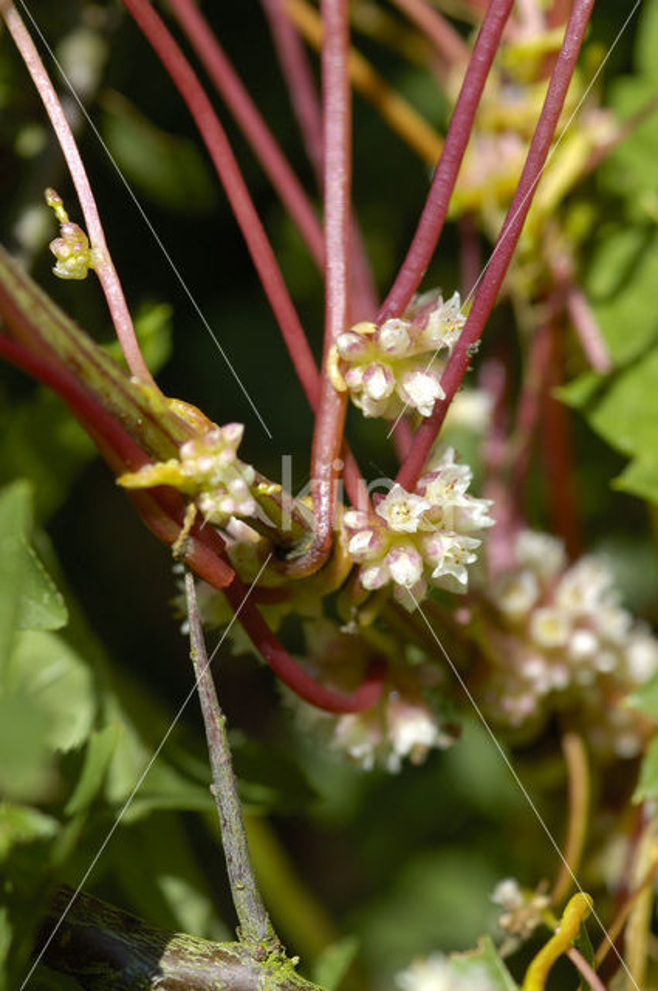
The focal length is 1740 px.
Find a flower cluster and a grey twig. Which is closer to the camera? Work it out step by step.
Flower cluster: pixel (378, 723), depth: about 15.0 cm
Grey twig: pixel (226, 795), depth: about 12.7 cm
Compare the depths: 12.7 < 15.0
Closer to the camera: grey twig
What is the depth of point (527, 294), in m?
0.187
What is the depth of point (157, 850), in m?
0.168
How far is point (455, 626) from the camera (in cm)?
15.4
